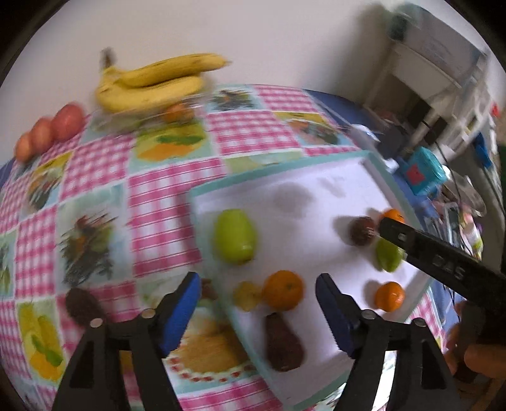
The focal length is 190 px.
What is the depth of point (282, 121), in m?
0.31
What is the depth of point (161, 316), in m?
0.07
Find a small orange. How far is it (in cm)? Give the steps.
Position in the image: (283, 287)
Edge pixels: (268, 305), (298, 275)
Span in pixels = √((298 − 268)² + (305 − 275)²) = 42 px
Physical span ≈ 3.6 cm
Distance from the camera = focal length × physical span ÷ span in pixels = 190 × 3.6 ÷ 42 = 16.3 cm
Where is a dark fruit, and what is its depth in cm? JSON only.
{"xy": [285, 350], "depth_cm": 12.9}
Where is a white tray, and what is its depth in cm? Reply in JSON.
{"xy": [301, 206], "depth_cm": 22.5}
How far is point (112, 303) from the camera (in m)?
0.14
